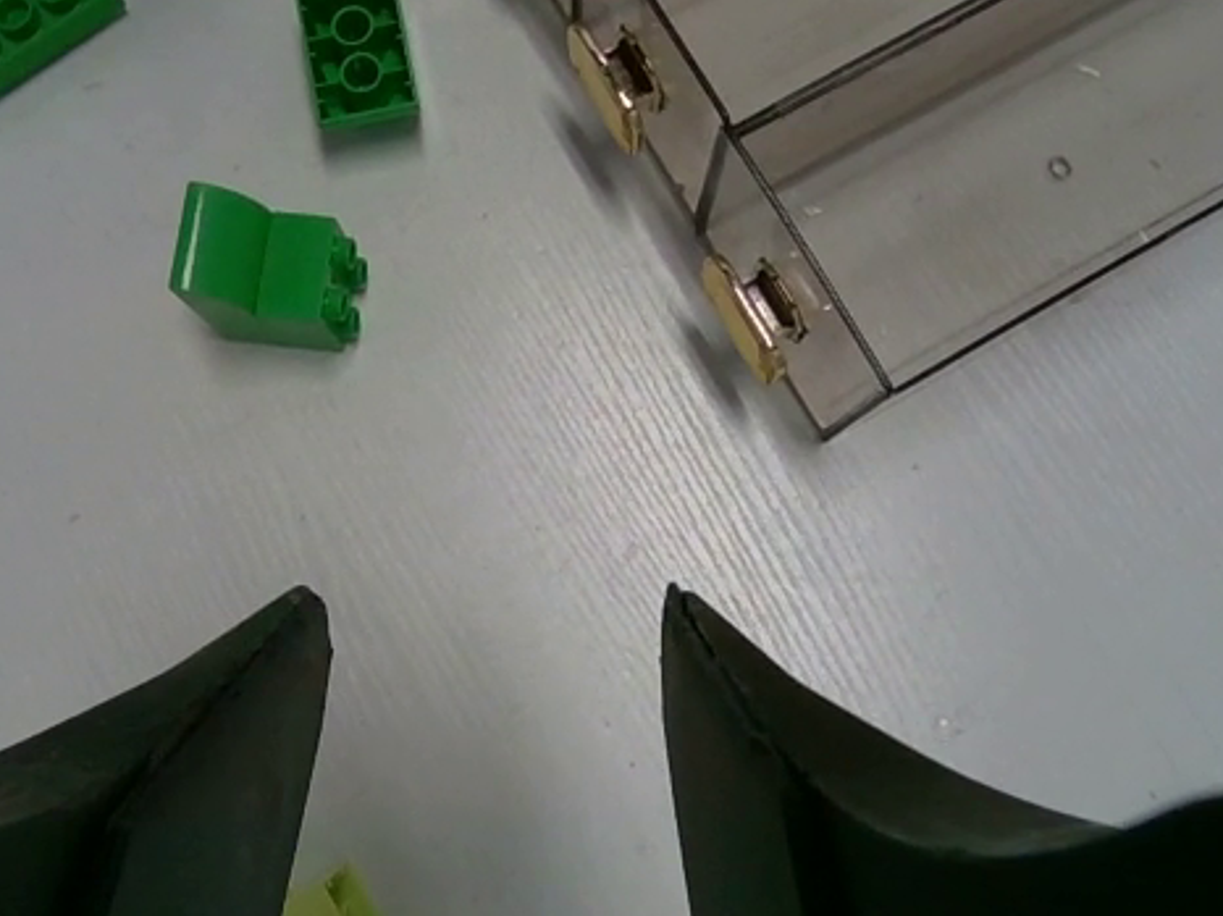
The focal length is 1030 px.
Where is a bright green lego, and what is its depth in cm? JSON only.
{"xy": [276, 276], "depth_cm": 29.4}
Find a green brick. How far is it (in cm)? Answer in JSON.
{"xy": [43, 1], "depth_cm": 33.2}
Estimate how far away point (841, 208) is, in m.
0.324
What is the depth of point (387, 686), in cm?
30.8
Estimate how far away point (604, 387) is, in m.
0.319
